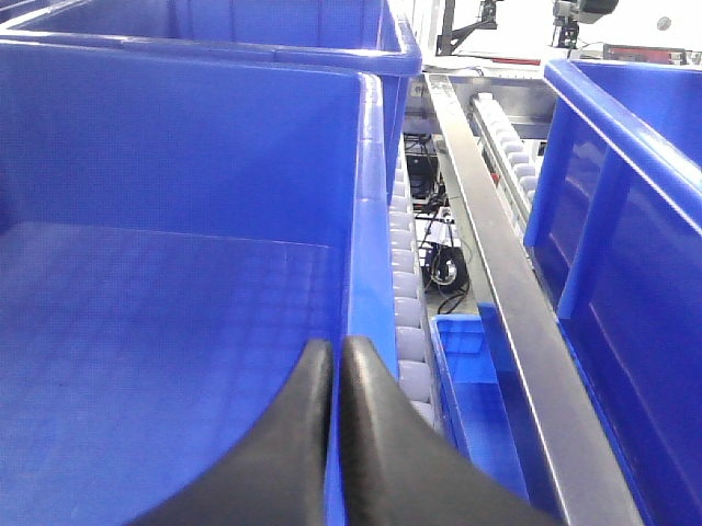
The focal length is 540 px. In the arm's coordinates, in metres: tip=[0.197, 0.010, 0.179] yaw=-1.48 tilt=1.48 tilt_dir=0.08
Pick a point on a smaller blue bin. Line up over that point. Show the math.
Smaller blue bin: pixel (612, 238)
Where the gripper would land: (330, 501)
Gap right in the image ~ 0.181 m
Gap up in the image ~ 0.211 m
Image right, in the arm's axes = (cos(yaw), sin(yaw)) = (cos(-1.48), sin(-1.48)) = (0.091, -0.996)
Image up, in the arm's axes = (-sin(yaw), cos(yaw)) = (0.996, 0.091)
Move = gap right * image right + gap up * image up = 0.181 * (0.091, -0.996) + 0.211 * (0.996, 0.091) = (0.227, -0.161) m
Goal = tip + move = (0.197, 0.010) + (0.227, -0.161) = (0.424, -0.151) m
Distance to move = sqrt(0.227**2 + (-0.161)**2) = 0.278 m
Lined up to begin with (within 0.02 m)? 0.278 >= 0.02, so no
